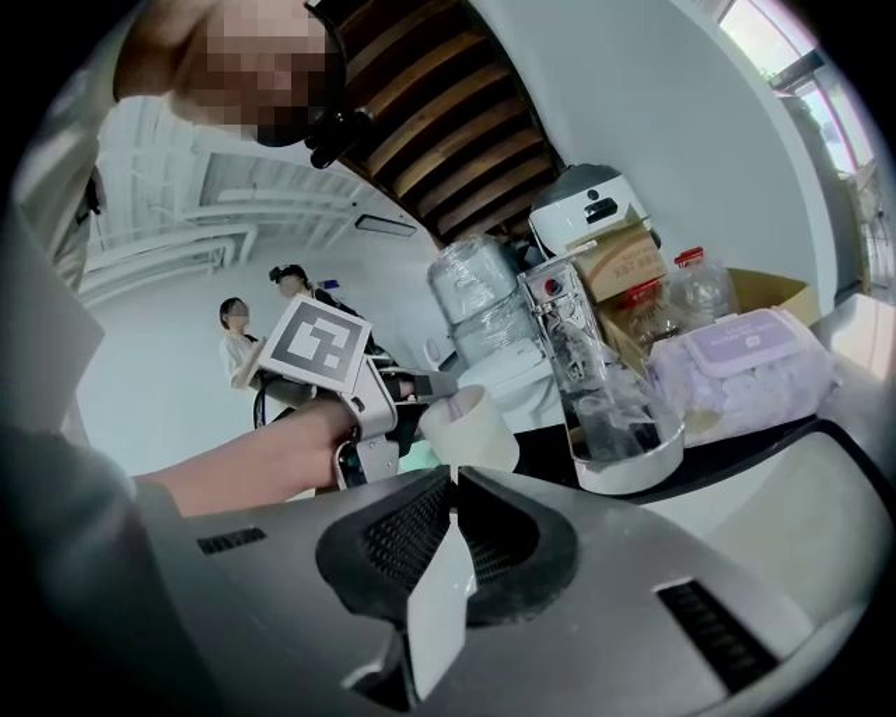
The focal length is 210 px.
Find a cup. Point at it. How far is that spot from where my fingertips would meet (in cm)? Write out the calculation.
Where the fingertips would meet: at (439, 457), depth: about 10.7 cm
Cup: at (472, 430), depth: about 19.6 cm
Ahead = object depth - fingertip depth = 19.6 - 10.7 = 8.9 cm
Right of the fingertips: about 2.7 cm
Down from the fingertips: about 1.7 cm
Total distance = sqrt(ahead^2 + right^2 + down^2) = sqrt(8.9^2 + 2.7^2 + 1.7^2) = 9.5 cm
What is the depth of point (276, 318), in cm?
169.0
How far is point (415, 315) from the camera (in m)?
3.427
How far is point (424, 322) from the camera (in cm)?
359.5
